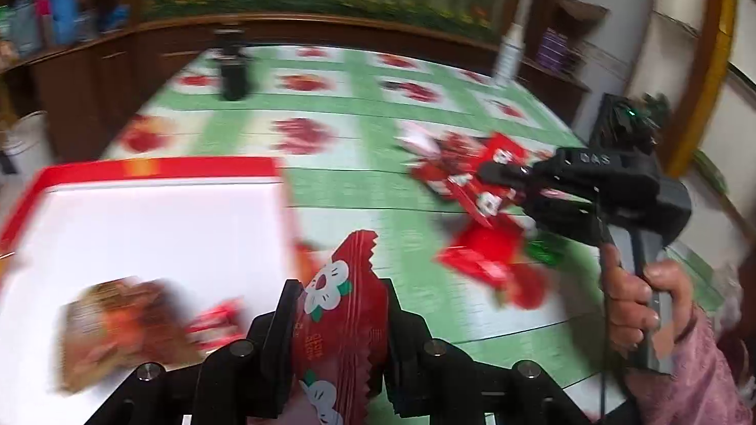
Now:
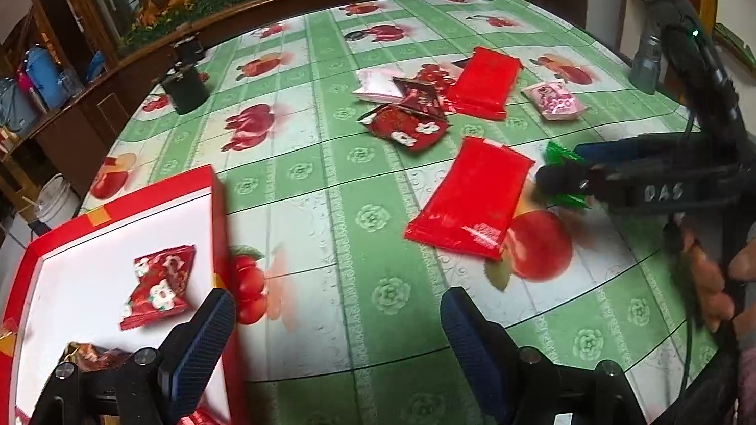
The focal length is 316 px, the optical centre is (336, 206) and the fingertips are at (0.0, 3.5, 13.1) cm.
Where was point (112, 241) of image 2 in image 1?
[149, 196]
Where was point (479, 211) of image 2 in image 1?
[490, 253]
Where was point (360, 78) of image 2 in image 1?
[398, 126]
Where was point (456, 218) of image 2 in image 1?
[474, 255]
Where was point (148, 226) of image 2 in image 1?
[196, 193]
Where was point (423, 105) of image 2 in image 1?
[454, 167]
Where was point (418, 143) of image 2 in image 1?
[452, 195]
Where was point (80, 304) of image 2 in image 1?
[101, 247]
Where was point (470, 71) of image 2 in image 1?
[489, 149]
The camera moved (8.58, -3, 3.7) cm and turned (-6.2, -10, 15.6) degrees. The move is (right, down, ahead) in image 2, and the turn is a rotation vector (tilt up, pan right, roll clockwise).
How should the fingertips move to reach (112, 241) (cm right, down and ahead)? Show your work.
Match in image 1: (149, 196)
Lens distortion: too large to triangulate
Estimated depth ≈ 23.9 cm
Right of the camera ≈ -20.9 cm
Down from the camera ≈ 3.2 cm
Offset = (right, down, depth) - fingertips = (-20.9, 3.2, 23.9) - (0.0, 3.5, 13.1) = (-20.9, -0.3, 10.8) cm
Between the fingers? no
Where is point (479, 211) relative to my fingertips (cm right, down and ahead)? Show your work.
Match in image 1: (490, 253)
Lens distortion: too large to triangulate
Estimated depth ≈ 18.0 cm
Right of the camera ≈ 8.8 cm
Down from the camera ≈ 0.3 cm
Offset = (right, down, depth) - fingertips = (8.8, 0.3, 18.0) - (0.0, 3.5, 13.1) = (8.8, -3.2, 4.9) cm
Between the fingers? no
